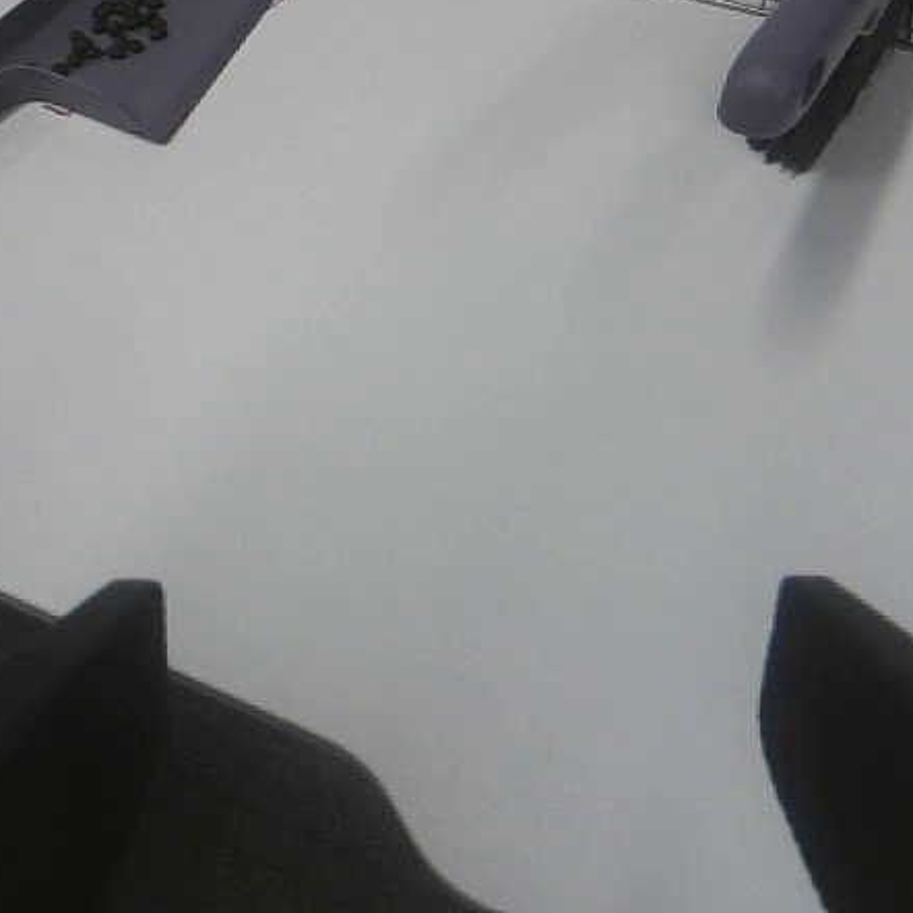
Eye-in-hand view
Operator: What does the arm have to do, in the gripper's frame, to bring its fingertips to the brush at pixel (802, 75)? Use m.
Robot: The brush at pixel (802, 75) is 0.117 metres to the right, 0.045 metres up and 0.257 metres forward.
